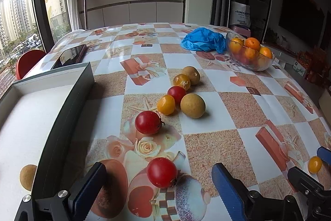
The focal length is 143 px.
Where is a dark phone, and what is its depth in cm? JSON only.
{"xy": [70, 56], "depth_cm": 27.2}
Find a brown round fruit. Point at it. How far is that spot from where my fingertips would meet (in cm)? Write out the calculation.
Where the fingertips would meet: pixel (158, 162), depth ≈ 13.1 cm
Brown round fruit: pixel (192, 105), depth ≈ 14.2 cm
Ahead = object depth - fingertip depth = 14.2 - 13.1 = 1.1 cm
Right of the fingertips ≈ 3.5 cm
Down from the fingertips ≈ -5.4 cm
Distance = sqrt(ahead^2 + right^2 + down^2) = sqrt(1.1^2 + 3.5^2 + (-5.4)^2) = 6.5 cm
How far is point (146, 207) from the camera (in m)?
0.099
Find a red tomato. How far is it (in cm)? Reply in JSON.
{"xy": [162, 172], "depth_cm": 9.9}
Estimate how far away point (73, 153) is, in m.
0.126
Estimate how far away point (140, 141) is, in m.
0.138
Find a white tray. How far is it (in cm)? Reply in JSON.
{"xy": [69, 110], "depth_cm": 12.6}
